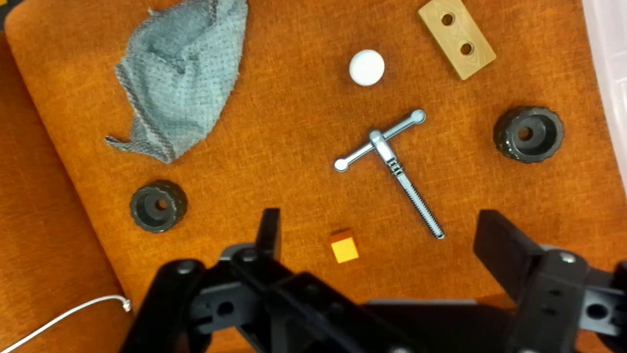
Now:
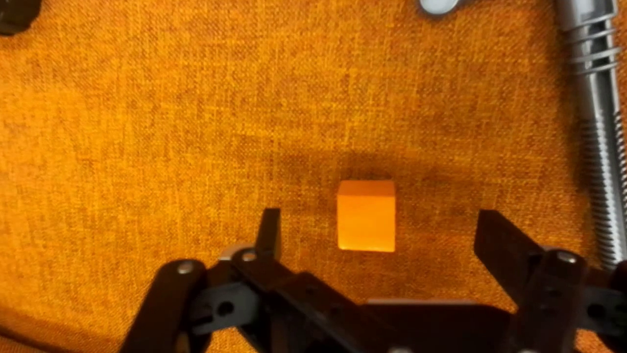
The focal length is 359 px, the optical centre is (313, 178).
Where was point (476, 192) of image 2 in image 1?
[382, 224]
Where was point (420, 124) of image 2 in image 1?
[352, 206]
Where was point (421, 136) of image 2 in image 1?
[354, 210]
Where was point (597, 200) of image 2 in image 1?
[420, 214]
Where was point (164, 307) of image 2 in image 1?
on the gripper
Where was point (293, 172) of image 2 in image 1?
[310, 239]
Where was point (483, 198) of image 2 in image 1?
[385, 225]
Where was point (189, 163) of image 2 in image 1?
hidden
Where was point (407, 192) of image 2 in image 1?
[357, 232]
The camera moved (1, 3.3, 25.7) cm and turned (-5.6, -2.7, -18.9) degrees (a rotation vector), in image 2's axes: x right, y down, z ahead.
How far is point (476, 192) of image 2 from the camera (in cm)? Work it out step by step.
In image 1: (382, 224)
Lens distortion: small
With the camera's turn undone = (382, 224) rotated by (5.6, 2.7, 18.9) degrees = (386, 212)
Disparity in x = 386 - 476 = -90 px
Pixels from centre = 386 - 313 = 73 px
Depth = (focal length * move right - pixels from centre * move ahead) / disparity = (359 * 1 - 73 * 25.7) / (-90) = (359 - 1876.1) / (-90) = -1517.1 / (-90) = 16.9 cm
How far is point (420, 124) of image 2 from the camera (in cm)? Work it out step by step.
In image 1: (352, 206)
Lens distortion: small
With the camera's turn undone = (352, 206) rotated by (5.6, 2.7, 18.9) degrees = (363, 185)
Disparity in y = 185 - 124 = 61 px
Pixels from centre = 185 - 178 = 7 px
Depth = (focal length * move down - pixels from centre * move ahead) / disparity = (359 * 3.3 - 7 * 25.7) / 61 = (1184.7 - 179.9) / 61 = 1004.8 / 61 = 16.5 cm
